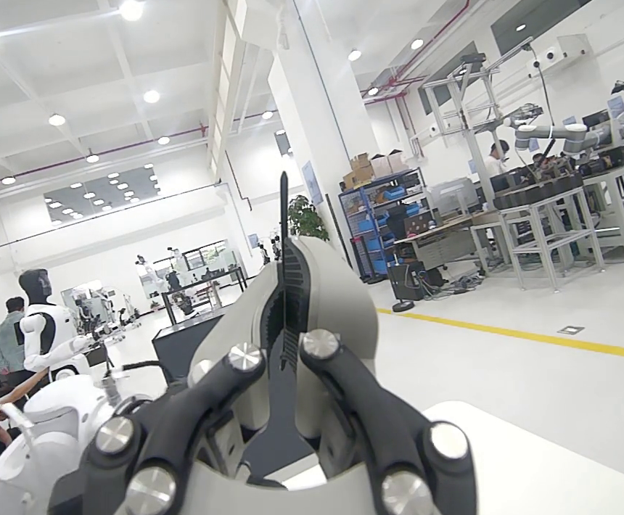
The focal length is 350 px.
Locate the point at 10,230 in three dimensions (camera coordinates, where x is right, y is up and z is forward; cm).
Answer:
(-548.9, 52.1, 571.8)

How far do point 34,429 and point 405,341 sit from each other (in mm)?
3090

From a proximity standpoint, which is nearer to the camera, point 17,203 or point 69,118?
point 69,118

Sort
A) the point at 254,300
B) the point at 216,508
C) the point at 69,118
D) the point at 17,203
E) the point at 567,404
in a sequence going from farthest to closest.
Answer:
the point at 17,203 > the point at 69,118 > the point at 567,404 > the point at 254,300 > the point at 216,508

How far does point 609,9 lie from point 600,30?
255 millimetres

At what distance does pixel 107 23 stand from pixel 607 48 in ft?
20.157

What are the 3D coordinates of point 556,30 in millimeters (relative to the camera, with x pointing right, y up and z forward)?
(3476, 3197, 4965)

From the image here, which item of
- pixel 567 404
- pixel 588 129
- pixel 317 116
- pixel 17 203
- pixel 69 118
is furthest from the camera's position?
pixel 17 203

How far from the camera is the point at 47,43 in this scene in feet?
10.910

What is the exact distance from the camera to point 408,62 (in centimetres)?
646.8

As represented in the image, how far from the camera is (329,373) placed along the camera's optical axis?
3.33 inches

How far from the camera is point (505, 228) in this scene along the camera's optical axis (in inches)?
138.64

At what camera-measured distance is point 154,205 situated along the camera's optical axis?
241.72 inches

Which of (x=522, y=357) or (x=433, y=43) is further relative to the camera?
(x=433, y=43)

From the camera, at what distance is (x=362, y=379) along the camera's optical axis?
0.083 metres

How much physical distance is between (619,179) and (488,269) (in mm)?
1436

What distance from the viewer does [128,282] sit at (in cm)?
599.8

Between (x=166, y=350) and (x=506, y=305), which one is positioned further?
(x=506, y=305)

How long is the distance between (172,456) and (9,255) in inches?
307.81

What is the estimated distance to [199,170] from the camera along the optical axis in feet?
20.693

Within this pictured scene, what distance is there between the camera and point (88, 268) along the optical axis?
592.8 centimetres

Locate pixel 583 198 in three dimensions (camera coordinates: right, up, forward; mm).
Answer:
(2358, 512, 3127)

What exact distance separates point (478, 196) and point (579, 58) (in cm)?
255.1
